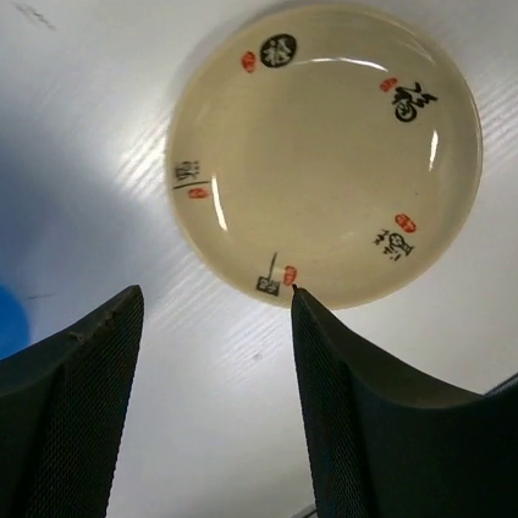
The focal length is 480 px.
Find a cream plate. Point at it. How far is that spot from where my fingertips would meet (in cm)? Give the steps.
Where the fingertips would meet: pixel (215, 298), depth ≈ 14.9 cm
Cream plate: pixel (325, 152), depth ≈ 24.1 cm
Ahead = object depth - fingertip depth = 24.1 - 14.9 = 9.2 cm
Right of the fingertips ≈ 5.2 cm
Down from the fingertips ≈ -6.2 cm
Distance = √(ahead² + right² + down²) = √(9.2² + 5.2² + (-6.2)²) = 12.3 cm
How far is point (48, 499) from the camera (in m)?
0.077
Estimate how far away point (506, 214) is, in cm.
25.0
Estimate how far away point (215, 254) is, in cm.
25.8
